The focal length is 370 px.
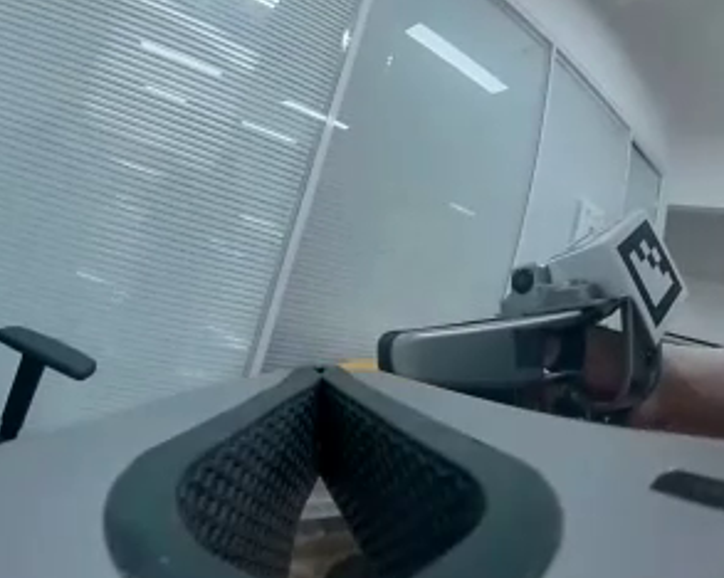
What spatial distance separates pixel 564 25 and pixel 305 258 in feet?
6.227

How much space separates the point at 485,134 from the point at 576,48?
1.010m

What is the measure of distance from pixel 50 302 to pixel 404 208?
3.871ft

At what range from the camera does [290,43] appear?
964 mm

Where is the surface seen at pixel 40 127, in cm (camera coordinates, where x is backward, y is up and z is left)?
(-70.0, 37.9, 84.3)

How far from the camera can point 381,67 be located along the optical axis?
1.143 meters

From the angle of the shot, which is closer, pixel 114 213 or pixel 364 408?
pixel 364 408

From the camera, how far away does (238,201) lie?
103.9cm

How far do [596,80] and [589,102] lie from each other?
0.603ft

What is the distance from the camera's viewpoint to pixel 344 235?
4.084 feet

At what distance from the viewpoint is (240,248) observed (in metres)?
1.085

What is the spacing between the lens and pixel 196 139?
36.36 inches

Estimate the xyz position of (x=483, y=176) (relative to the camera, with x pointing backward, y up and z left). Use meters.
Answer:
(-1.501, 0.453, -0.519)

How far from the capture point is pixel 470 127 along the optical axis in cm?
140.7

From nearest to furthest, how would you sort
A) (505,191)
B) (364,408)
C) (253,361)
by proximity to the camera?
(364,408), (253,361), (505,191)

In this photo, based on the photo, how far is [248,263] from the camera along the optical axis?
3.642ft

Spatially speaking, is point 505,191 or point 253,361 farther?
point 505,191

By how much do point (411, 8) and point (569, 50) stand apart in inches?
44.25

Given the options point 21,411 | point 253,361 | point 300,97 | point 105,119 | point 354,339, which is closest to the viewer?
point 21,411

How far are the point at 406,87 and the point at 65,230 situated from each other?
1.207 m

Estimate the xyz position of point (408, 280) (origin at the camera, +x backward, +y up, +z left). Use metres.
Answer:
(-1.434, 0.030, -0.177)

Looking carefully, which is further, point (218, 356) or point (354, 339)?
point (354, 339)

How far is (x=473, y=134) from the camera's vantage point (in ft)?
4.661
